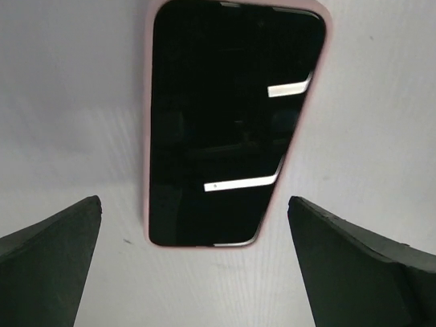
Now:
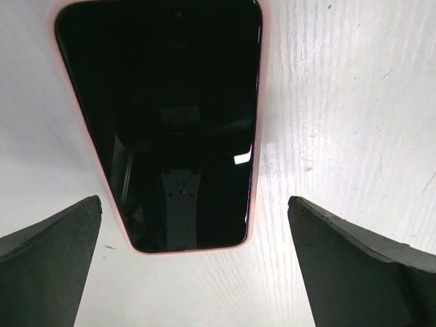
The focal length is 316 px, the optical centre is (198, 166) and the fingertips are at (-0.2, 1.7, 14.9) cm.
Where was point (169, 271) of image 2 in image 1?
[178, 269]
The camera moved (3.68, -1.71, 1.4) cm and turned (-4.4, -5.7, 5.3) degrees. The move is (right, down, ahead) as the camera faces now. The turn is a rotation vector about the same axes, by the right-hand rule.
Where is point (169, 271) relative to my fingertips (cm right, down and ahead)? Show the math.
Same point in image 1: (178, 269)
Lens distortion: small
Without the rotation = (178, 269) rotated by (4.4, 5.7, -5.3) degrees = (218, 243)
Parallax in x = 218 - 169 = 49 px
Pixels from centre = 218 - 198 = 20 px
Depth = (focal length * move right - pixels from centre * move ahead) / parallax = (316 * 3.68 - 20 * 1.4) / 49 = (1162.88 - 28) / 49 = 1134.88 / 49 = 23.2 cm
Right of the camera = (x - centre x) * depth / focal length = (169 - 198) * 23.2 / 316 = -2.1 cm
Down from the camera = (y - centre y) * depth / focal length = (271 - 166) * 23.2 / 316 = 7.7 cm
Offset = (right, down, depth) - fingertips = (-2.1, 7.7, 23.2) - (-0.2, 1.7, 14.9) = (-1.9, 6.0, 8.3) cm
Between the fingers? no
